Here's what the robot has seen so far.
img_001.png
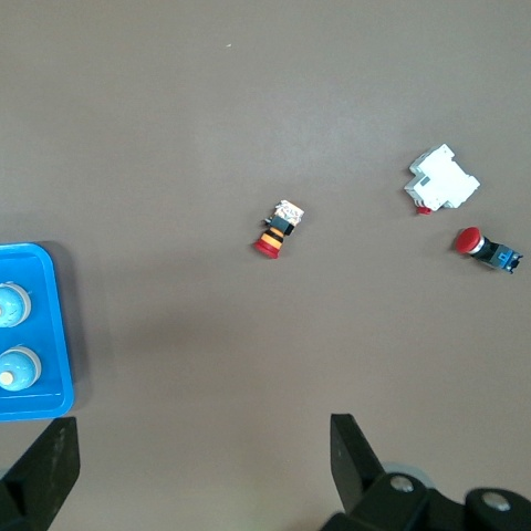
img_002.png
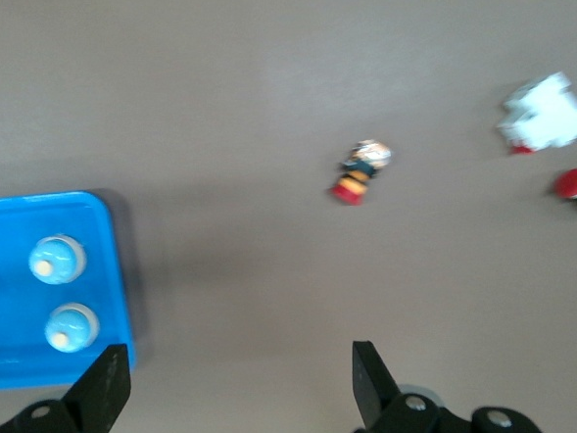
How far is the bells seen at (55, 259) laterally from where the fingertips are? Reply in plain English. 25.1 centimeters to the left to line up with the bells seen at (55, 259).
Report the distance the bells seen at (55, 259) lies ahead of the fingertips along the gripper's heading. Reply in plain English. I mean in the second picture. 31.0 centimeters or so.
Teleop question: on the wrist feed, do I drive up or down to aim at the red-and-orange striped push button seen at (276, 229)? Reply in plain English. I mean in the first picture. Up from the camera's view.
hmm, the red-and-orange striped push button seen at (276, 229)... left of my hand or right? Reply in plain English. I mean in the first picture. It's right for the red-and-orange striped push button seen at (276, 229).
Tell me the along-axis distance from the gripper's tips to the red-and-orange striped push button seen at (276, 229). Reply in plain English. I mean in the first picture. The red-and-orange striped push button seen at (276, 229): 42.9 centimeters.
